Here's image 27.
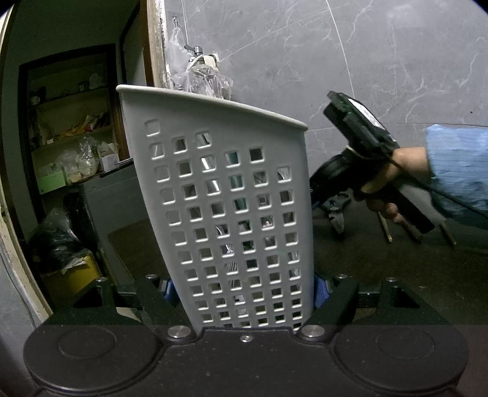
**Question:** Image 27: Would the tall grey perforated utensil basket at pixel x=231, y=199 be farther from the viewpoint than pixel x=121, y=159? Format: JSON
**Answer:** {"answer": false}

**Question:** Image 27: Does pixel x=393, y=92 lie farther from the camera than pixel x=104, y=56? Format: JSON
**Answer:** {"answer": false}

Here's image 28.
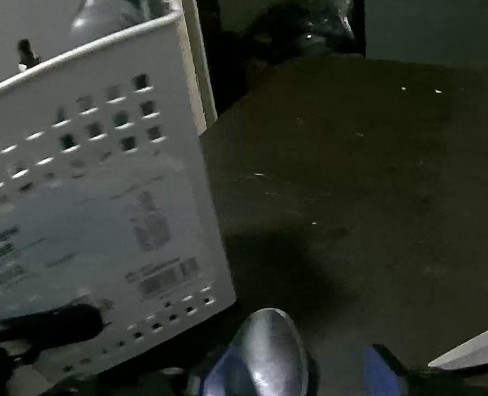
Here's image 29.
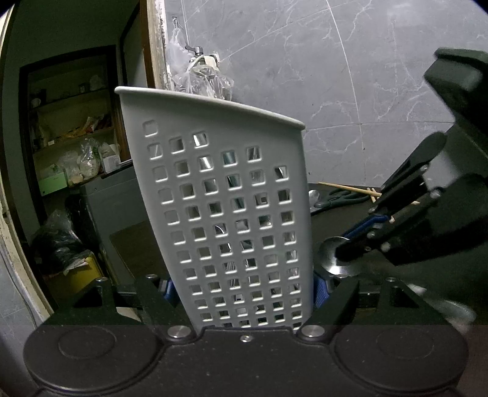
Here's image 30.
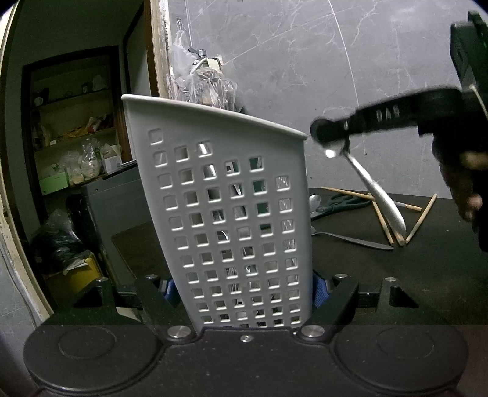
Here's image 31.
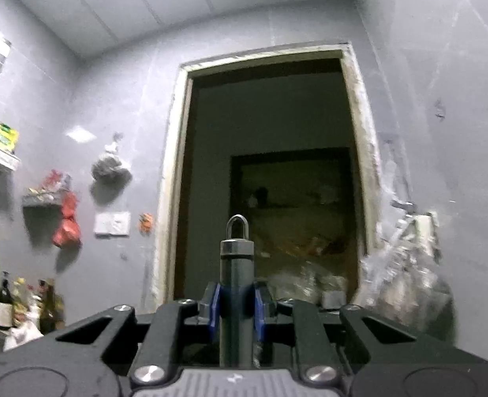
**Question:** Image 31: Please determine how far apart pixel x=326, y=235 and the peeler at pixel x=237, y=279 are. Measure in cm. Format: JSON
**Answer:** {"answer_cm": 208.3}

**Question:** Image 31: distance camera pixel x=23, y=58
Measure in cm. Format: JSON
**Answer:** {"answer_cm": 106.7}

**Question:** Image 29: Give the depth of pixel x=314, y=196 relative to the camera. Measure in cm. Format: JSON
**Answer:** {"answer_cm": 41.2}

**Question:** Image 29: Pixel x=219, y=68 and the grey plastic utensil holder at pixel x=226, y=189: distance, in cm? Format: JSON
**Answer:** {"answer_cm": 79.5}

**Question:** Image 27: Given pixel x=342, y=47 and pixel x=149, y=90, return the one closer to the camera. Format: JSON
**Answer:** {"answer": "pixel x=149, y=90"}

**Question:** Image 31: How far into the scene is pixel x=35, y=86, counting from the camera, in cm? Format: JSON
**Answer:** {"answer_cm": 117.5}

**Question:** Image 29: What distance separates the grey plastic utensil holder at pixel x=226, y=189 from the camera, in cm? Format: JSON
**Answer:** {"answer_cm": 8.4}

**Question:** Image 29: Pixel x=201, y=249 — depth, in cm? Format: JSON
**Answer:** {"answer_cm": 9.1}

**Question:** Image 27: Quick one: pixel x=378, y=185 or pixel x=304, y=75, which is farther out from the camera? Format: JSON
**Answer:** {"answer": "pixel x=304, y=75"}

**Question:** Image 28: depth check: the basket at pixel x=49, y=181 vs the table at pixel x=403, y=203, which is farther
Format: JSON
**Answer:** {"answer": "table"}

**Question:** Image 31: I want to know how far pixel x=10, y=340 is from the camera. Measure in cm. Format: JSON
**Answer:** {"answer_cm": 70.5}

